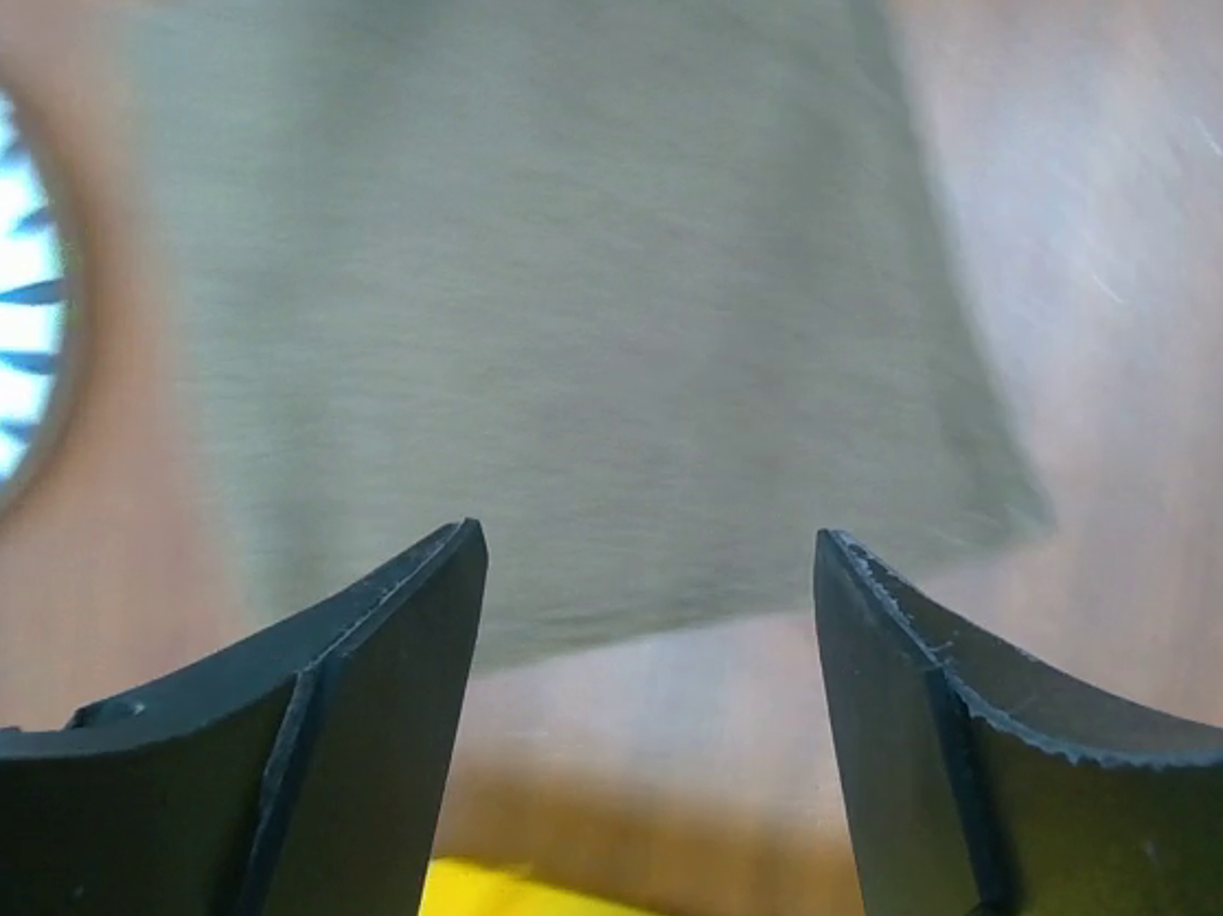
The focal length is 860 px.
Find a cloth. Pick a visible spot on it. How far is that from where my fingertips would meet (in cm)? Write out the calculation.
Where the fingertips would meet: pixel (646, 547), depth ≈ 14.8 cm
Cloth: pixel (540, 207), depth ≈ 26.6 cm
Forward = object depth − fingertip depth = 26.6 − 14.8 = 11.8 cm
Right of the fingertips ≈ -4.0 cm
Down from the fingertips ≈ -8.6 cm
Distance = √(forward² + right² + down²) = √(11.8² + (-4.0)² + (-8.6)²) = 15.1 cm
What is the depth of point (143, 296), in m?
0.29
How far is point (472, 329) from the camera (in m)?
0.27
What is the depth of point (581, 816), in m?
0.28
